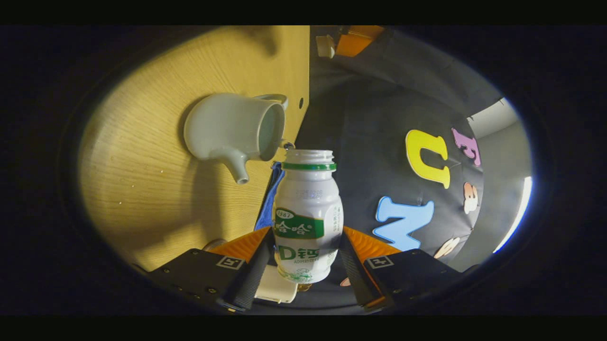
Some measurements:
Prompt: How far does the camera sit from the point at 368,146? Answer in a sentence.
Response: It's 53.8 cm away.

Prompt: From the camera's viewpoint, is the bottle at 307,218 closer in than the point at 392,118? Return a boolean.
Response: true

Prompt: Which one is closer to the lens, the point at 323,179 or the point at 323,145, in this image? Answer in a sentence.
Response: The point at 323,179 is closer.

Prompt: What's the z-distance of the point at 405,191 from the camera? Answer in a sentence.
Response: That's 49.0 cm.

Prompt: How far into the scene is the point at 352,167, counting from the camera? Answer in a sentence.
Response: Its depth is about 53.2 cm.

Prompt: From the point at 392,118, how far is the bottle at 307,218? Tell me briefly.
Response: Estimated: 67.3 cm.

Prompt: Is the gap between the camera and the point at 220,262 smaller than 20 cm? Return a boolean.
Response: true

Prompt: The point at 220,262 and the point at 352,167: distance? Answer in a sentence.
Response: That's roughly 52.9 cm.

